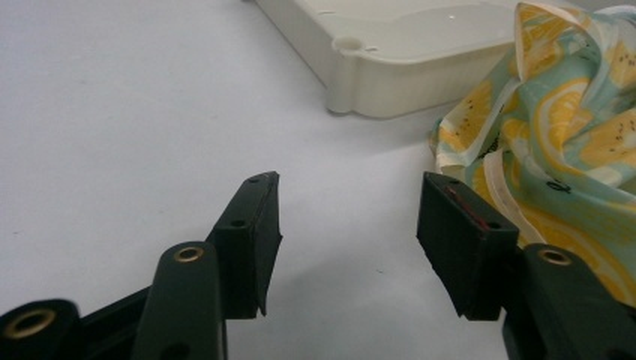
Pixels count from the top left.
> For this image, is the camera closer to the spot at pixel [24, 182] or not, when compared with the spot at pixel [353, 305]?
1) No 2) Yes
1) No
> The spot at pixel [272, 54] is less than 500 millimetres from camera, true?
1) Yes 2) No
1) Yes
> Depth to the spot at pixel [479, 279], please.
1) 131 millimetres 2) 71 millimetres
2) 71 millimetres
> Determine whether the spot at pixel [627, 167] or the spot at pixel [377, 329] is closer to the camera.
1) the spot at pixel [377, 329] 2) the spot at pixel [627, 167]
2) the spot at pixel [627, 167]
